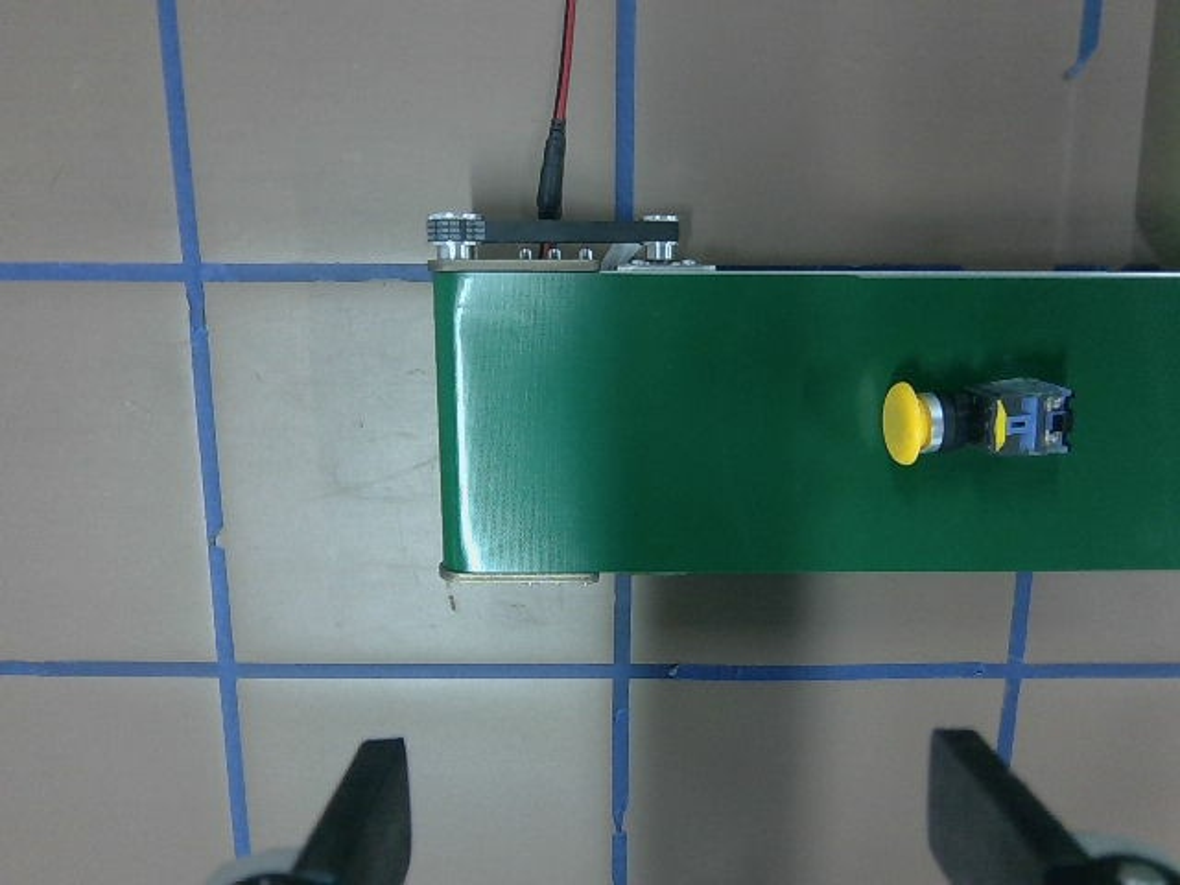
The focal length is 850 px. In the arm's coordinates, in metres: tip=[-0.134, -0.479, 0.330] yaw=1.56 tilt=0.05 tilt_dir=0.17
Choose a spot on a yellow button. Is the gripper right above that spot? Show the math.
Yellow button: pixel (978, 423)
Going straight down, the gripper lands at: (618, 473)
Error right in the image ≈ 0.165 m
Error up in the image ≈ 0.026 m
Image right, in the arm's axes = (cos(yaw), sin(yaw)) = (cos(1.56), sin(1.56)) = (0.011, 1.000)
Image up, in the arm's axes = (-sin(yaw), cos(yaw)) = (-1.000, 0.011)
Move = error right · image right + error up · image up = 0.165 · (0.011, 1.000) + 0.026 · (-1.000, 0.011) = (-0.024, 0.165) m
Goal = tip + move = (-0.134, -0.479) + (-0.024, 0.165) = (-0.158, -0.314) m
Length of the move = √((-0.024)² + 0.165²) = 0.167 m
Lined up (within 0.02 m)? 0.167 ≥ 0.02, so no
